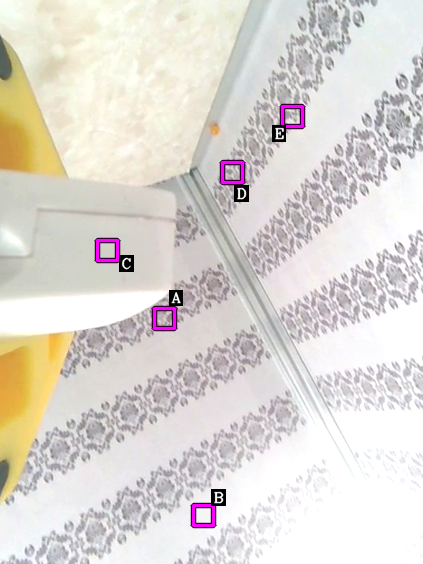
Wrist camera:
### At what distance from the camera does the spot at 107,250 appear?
Approximately 2.2 inches.

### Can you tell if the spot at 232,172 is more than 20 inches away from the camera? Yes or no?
yes

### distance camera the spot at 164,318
31.5 inches.

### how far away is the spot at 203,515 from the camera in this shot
Roughly 28.5 inches from the viewpoint.

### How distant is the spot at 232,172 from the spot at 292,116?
Straight line: 8.3 inches.

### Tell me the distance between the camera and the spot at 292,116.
Close to 21.9 inches.

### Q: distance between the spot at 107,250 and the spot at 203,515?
My estimate is 30.3 inches.

